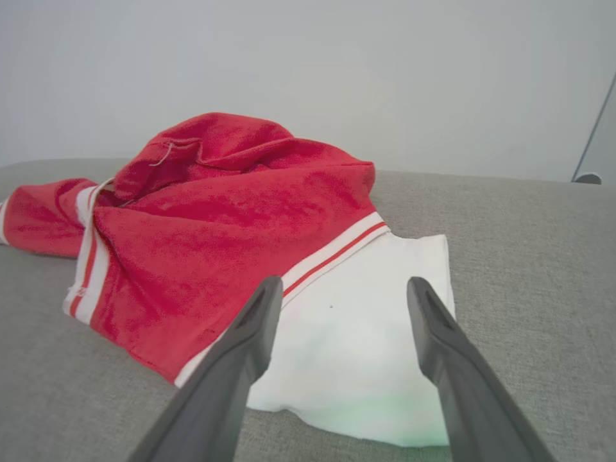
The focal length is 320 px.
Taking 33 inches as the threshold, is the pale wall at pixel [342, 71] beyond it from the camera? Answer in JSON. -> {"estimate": false}
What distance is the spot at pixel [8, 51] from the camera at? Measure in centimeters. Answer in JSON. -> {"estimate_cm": 55.0}
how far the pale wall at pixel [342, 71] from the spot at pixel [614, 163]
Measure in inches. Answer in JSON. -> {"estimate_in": 16.7}
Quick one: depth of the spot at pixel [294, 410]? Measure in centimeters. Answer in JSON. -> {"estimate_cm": 15.5}
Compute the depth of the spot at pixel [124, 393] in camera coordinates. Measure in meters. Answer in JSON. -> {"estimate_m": 0.176}
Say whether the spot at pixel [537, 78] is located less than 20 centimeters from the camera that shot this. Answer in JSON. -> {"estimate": false}
